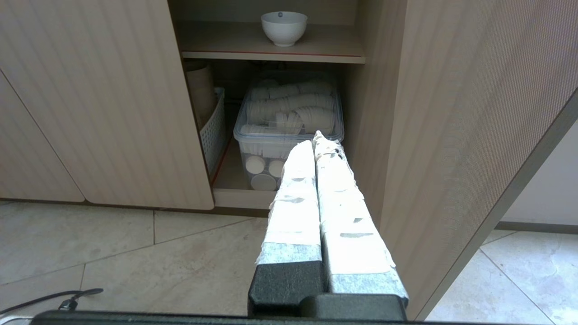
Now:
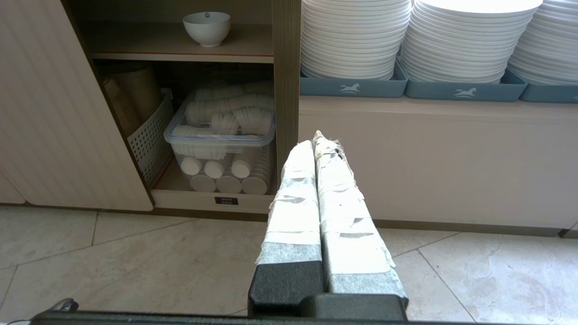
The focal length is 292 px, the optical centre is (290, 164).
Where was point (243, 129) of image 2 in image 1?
[306, 128]
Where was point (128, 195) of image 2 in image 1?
[191, 194]
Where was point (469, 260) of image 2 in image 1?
[532, 259]
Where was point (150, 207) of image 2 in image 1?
[211, 206]
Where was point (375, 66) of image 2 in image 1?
hidden
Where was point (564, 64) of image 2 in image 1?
out of view
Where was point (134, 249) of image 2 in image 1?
[198, 248]
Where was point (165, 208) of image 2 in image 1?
[224, 207]
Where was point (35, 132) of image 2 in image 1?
[110, 130]
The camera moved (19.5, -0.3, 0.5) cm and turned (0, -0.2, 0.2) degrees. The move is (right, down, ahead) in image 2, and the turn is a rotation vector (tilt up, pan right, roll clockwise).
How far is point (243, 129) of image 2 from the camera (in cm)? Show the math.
In image 1: (306, 128)
Lens distortion: small
Without the rotation = (306, 128) rotated by (0, 0.2, -0.2) degrees = (307, 128)
Shift in x = 307 - 243 = 64 px
Pixels from centre = 307 - 290 = 17 px
Depth = (focal length * move right - pixels from centre * move ahead) / shift = (292 * 19.5 - 17 * 0.5) / 64 = (5694 - 8.5) / 64 = 5685.5 / 64 = 88.8 cm
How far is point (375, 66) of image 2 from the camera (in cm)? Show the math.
In image 1: hidden, so can't triangulate
Estimated depth: about 67.9 cm
